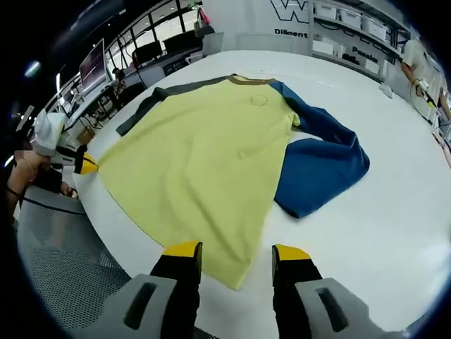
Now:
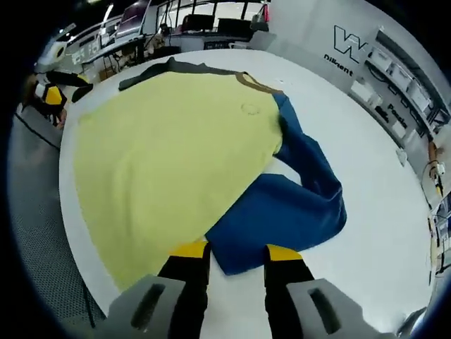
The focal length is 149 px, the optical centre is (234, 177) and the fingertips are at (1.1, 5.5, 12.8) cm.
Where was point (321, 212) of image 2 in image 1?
[348, 158]
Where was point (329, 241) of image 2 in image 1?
[363, 179]
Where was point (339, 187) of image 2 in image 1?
[354, 135]
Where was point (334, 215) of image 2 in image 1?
[359, 158]
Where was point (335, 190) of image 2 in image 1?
[352, 138]
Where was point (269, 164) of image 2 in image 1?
[291, 137]
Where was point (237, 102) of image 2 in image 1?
[244, 99]
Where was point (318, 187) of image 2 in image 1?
[338, 139]
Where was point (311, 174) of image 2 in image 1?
[329, 132]
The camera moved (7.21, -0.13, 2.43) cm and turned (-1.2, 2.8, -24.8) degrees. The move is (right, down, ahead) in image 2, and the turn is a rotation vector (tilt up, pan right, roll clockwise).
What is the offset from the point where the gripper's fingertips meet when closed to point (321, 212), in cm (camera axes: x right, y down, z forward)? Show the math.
Same point in image 1: (348, 158)
Lens distortion: too large to triangulate
Depth ≈ 14.3 cm
Right of the camera ≈ 9.8 cm
Down from the camera ≈ 4.0 cm
From the fingertips = (right, down, depth) − fingertips = (9.8, 4.0, 14.3) − (1.1, 5.5, 12.8) = (8.7, -1.5, 1.5) cm
Between the fingers? no
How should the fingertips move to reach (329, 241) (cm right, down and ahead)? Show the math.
Same point in image 1: (363, 179)
Lens distortion: too large to triangulate
Depth ≈ 13.5 cm
Right of the camera ≈ 11.0 cm
Down from the camera ≈ 7.5 cm
From the fingertips = (right, down, depth) − fingertips = (11.0, 7.5, 13.5) − (1.1, 5.5, 12.8) = (9.9, 2.0, 0.7) cm
Between the fingers? no
